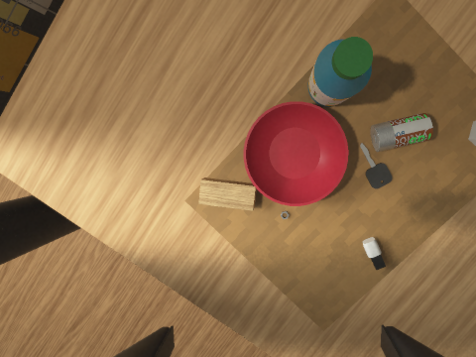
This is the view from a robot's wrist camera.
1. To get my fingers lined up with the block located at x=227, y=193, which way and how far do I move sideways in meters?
left by 0.060 m
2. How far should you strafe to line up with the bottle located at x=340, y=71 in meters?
right by 0.050 m
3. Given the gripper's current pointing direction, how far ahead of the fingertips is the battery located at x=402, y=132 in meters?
approx. 0.258 m
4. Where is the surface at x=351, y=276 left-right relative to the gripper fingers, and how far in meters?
right by 0.101 m
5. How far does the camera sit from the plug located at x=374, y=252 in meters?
approx. 0.383 m
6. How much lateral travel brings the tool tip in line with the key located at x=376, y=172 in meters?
right by 0.126 m
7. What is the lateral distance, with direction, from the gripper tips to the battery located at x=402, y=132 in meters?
right by 0.143 m
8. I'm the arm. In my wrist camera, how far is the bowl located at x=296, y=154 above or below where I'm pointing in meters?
up by 0.042 m
